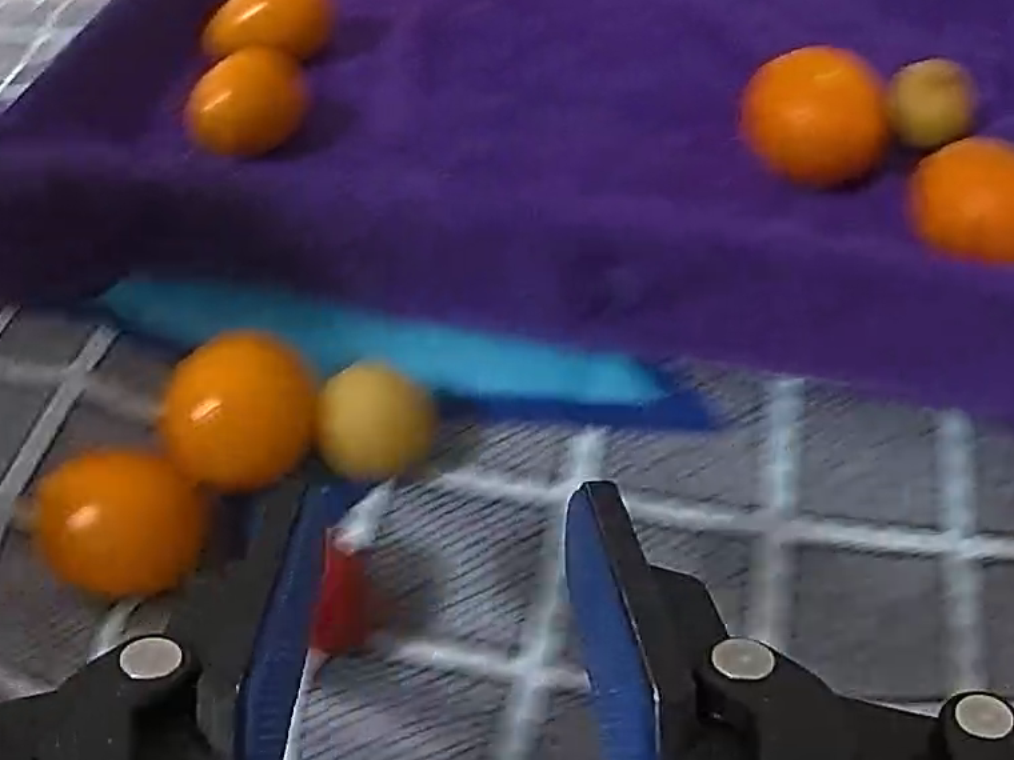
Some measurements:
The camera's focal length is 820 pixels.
[request] From the camera's viewpoint, on which side of the small yellow-green fruit located at (930,102) is the pale yellow fruit located at (376,422) not located: right or left?
a. right b. left
[reply] a.
[request] Trimming the picture strip by strip from its bottom, does the pale yellow fruit located at (376,422) survive longer than the small yellow-green fruit located at (930,102)?
a. no b. yes
[reply] a.
[request] From the camera's view, the space between the pale yellow fruit located at (376,422) and the small yellow-green fruit located at (930,102) lies on which side of the small yellow-green fruit located at (930,102), left or right?
a. left b. right
[reply] a.
